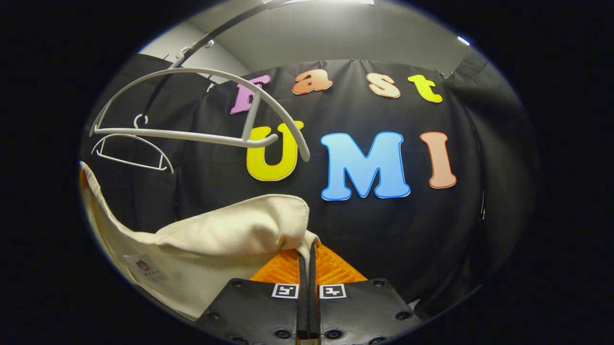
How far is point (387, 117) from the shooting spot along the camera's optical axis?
58.2cm

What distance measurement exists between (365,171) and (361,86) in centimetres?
53.1

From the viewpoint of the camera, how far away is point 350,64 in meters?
0.698

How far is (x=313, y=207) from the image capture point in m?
0.596

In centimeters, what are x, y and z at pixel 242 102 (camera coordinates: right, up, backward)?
(-42.5, 53.9, -81.1)

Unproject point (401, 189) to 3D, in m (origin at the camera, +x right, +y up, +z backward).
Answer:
(0.360, -0.060, -0.516)

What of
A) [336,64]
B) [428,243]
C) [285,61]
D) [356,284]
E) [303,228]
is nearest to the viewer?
[356,284]

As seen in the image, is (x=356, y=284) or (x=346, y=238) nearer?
(x=356, y=284)

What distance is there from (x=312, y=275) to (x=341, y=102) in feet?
2.501

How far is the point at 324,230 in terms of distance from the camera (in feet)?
1.859

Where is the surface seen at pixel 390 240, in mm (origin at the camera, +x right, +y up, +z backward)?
(325, -291, -498)

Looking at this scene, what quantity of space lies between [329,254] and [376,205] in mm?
491

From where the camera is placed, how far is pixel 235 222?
12.9 cm

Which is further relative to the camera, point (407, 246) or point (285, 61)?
point (285, 61)

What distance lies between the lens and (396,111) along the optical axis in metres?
0.577

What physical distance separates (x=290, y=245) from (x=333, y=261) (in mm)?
38

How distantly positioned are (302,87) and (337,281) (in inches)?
35.98

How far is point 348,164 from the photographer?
0.577 meters

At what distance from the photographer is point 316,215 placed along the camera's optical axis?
0.586 metres

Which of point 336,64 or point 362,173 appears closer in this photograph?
point 362,173

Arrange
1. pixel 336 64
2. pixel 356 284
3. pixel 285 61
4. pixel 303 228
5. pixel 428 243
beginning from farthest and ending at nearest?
pixel 285 61, pixel 336 64, pixel 428 243, pixel 303 228, pixel 356 284

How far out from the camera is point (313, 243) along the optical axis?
126 mm

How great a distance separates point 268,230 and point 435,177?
2.258ft
